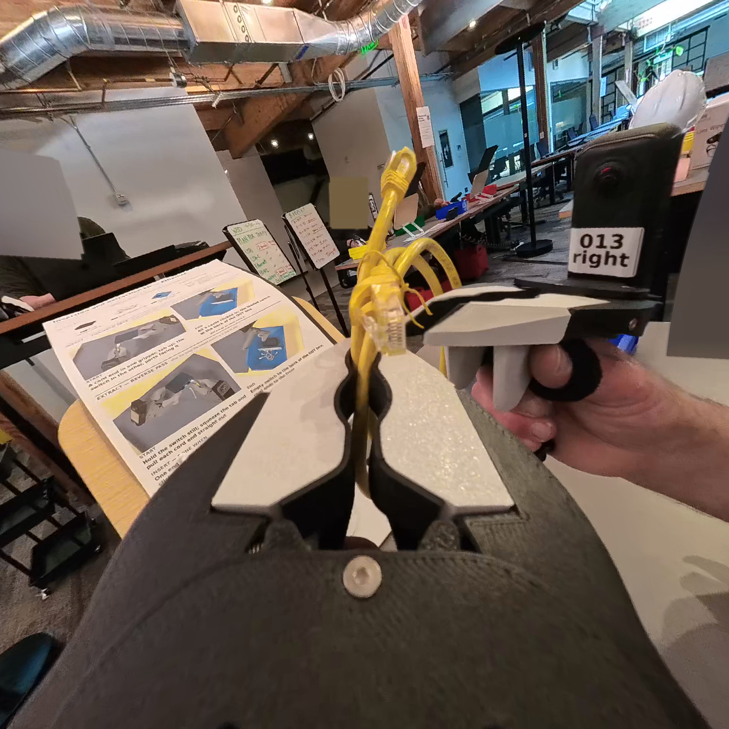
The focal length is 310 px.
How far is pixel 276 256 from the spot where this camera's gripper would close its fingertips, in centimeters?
155.4

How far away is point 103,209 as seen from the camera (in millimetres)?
3401

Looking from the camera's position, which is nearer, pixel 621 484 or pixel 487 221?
pixel 621 484

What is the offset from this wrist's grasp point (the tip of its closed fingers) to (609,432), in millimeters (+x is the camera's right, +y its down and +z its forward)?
(146, 51, 40)

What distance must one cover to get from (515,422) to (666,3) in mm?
8477

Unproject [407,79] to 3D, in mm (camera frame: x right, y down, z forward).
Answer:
(526, -3477, 3737)

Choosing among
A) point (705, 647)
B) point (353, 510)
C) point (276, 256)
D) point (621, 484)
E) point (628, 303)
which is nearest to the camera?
point (628, 303)

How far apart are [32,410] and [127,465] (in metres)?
2.347

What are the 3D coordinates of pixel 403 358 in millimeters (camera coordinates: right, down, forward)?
(14, -2, 109)

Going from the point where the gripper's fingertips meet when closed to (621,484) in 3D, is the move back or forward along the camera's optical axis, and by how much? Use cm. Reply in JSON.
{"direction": "forward", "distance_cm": 23.7}

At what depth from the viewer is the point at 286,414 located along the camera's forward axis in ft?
0.281

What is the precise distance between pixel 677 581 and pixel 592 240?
0.337 m

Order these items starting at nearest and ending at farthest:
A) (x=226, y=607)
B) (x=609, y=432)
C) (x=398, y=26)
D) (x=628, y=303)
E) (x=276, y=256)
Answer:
1. (x=226, y=607)
2. (x=628, y=303)
3. (x=609, y=432)
4. (x=276, y=256)
5. (x=398, y=26)

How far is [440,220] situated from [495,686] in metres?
3.487

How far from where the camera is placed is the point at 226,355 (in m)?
0.411

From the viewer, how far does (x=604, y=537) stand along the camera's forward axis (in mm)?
340

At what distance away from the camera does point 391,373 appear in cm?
10.2

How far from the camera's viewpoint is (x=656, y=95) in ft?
3.818

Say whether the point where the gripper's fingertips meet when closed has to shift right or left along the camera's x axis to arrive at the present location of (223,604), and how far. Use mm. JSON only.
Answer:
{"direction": "left", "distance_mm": 21}

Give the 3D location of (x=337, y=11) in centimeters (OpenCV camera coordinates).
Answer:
(-32.7, -431.7, 374.1)

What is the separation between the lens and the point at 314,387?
0.315 feet

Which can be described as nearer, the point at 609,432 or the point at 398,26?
the point at 609,432

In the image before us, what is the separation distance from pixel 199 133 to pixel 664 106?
4768mm

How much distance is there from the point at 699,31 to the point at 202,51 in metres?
7.110

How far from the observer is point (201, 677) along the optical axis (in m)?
0.040

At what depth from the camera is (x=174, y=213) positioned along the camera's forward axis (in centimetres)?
385.6
